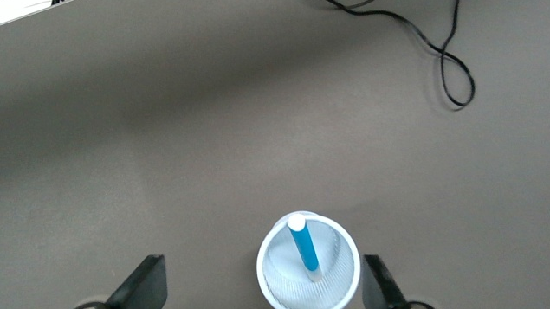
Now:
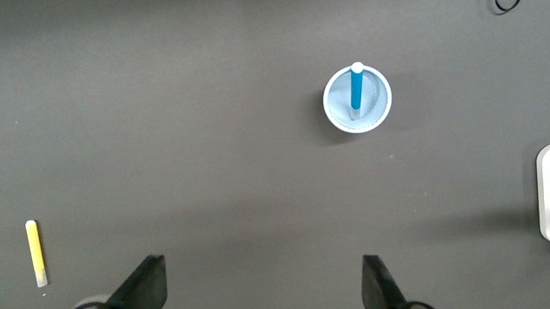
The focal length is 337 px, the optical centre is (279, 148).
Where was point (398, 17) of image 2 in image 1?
[340, 134]
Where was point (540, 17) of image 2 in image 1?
[504, 106]
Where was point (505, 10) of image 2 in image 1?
[462, 105]
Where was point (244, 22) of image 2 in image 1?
[142, 175]
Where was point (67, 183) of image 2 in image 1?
out of view
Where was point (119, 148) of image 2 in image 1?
out of view
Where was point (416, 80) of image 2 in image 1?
[384, 207]
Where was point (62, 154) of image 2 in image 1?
out of view
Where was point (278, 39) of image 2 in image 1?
[190, 189]
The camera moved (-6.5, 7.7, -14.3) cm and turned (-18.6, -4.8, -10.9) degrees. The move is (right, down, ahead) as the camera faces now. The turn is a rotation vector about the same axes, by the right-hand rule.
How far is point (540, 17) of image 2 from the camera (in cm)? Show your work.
Same point in image 1: (504, 106)
Lens distortion: small
Without the rotation = (504, 106) rotated by (18.6, 4.8, 10.9) degrees = (584, 35)
Disparity in x = 584 − 540 = 44 px
Pixels from centre = 584 − 279 = 305 px
Depth = (focal length × move right − pixels from centre × move ahead) / disparity = (337 × (-6.5) − 305 × (-14.3)) / 44 = (-2190.5 − (-4361.5)) / 44 = 2171 / 44 = 49.3 cm
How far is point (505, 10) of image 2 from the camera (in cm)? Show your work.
Same point in image 1: (462, 105)
Lens distortion: small
Without the rotation = (462, 105) rotated by (18.6, 4.8, 10.9) degrees = (535, 25)
Disparity in x = 535 − 505 = 30 px
Pixels from centre = 535 − 279 = 256 px
Depth = (focal length × move right − pixels from centre × move ahead) / disparity = (337 × (-6.5) − 256 × (-14.3)) / 30 = (-2190.5 − (-3660.8)) / 30 = 1470.3 / 30 = 49.0 cm
